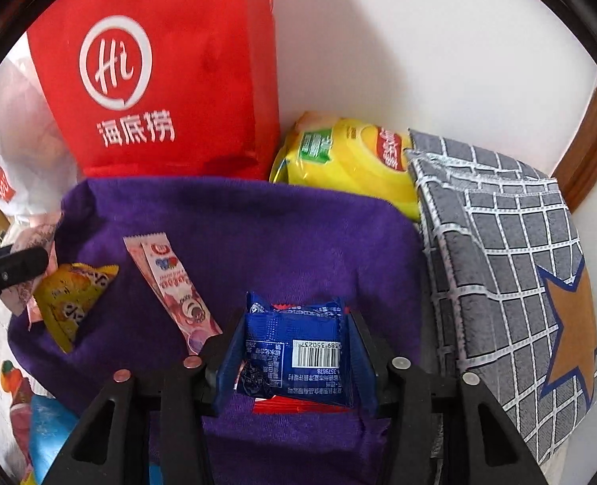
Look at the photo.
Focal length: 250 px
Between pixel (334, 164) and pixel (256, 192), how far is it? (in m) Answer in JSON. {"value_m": 0.070}
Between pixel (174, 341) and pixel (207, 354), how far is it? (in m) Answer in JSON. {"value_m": 0.094}
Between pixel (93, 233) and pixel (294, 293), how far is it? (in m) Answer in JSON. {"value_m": 0.224}
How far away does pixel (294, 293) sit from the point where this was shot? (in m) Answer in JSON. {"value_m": 0.168}
